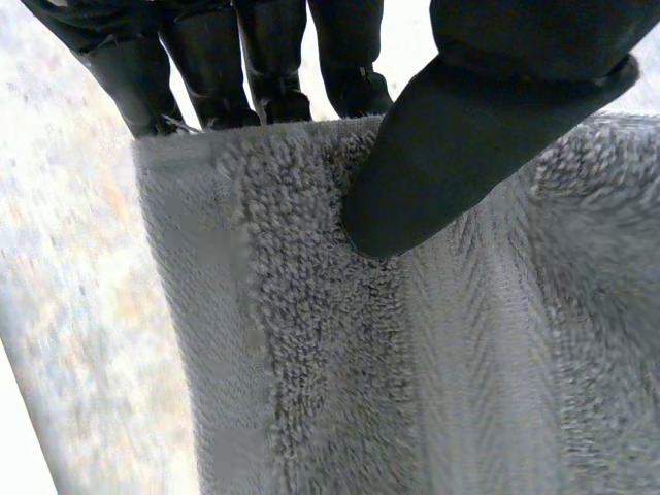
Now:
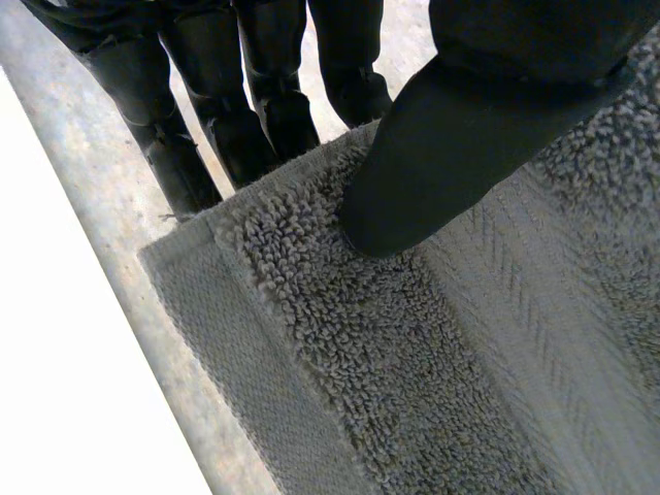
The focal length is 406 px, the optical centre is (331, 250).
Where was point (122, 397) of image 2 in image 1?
out of view
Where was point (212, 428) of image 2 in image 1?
[66, 404]
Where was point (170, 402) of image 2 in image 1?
[18, 373]
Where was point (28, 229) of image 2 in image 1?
out of view
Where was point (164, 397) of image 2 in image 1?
[11, 367]
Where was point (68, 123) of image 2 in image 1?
out of view
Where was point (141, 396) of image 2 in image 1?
out of view
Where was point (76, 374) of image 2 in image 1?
out of view
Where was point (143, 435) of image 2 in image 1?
out of view
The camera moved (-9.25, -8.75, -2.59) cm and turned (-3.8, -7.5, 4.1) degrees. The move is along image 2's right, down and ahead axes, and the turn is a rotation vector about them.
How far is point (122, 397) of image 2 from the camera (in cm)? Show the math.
In image 1: out of view, so can't triangulate
Estimated depth ≈ 61.2 cm
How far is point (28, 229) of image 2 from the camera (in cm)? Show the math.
In image 1: out of view, so can't triangulate
Estimated depth ≈ 66.0 cm
